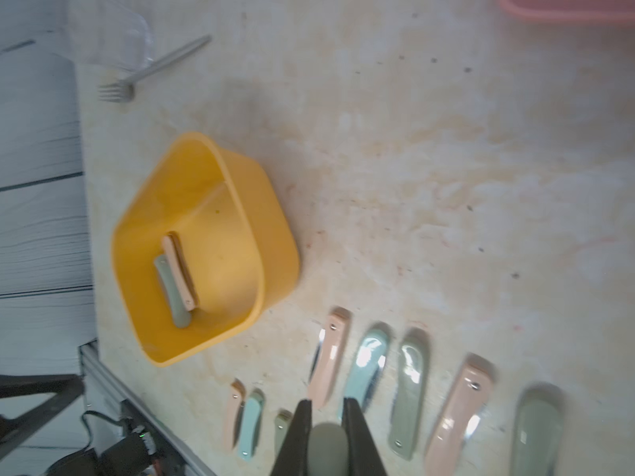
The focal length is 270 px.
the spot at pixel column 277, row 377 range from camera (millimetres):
298
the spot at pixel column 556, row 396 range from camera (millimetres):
160
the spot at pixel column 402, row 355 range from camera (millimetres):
203
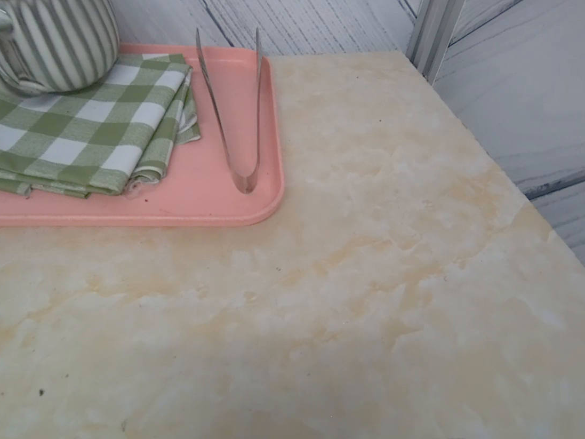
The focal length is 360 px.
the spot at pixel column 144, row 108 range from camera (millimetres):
283
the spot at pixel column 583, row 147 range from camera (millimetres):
321
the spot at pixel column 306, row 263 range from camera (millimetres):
225
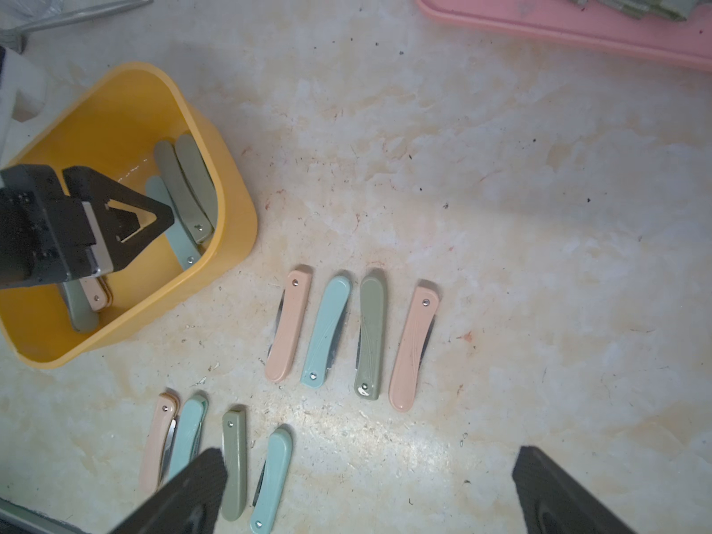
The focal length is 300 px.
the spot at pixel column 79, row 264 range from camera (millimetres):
195
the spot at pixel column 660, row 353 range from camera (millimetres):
198
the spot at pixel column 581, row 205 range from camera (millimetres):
213
